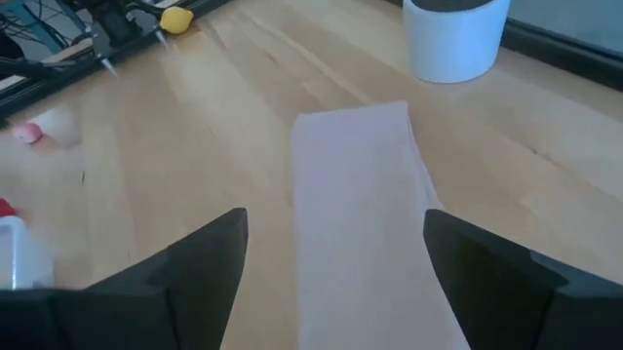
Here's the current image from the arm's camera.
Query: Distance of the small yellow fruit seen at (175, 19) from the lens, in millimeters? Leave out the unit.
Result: 570
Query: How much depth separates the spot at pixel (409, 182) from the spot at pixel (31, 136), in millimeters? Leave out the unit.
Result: 214
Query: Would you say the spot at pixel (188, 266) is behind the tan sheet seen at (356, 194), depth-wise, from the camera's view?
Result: No.
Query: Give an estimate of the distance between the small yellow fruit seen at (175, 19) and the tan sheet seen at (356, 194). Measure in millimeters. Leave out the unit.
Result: 511
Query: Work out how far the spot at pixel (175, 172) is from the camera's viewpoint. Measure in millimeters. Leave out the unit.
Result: 351
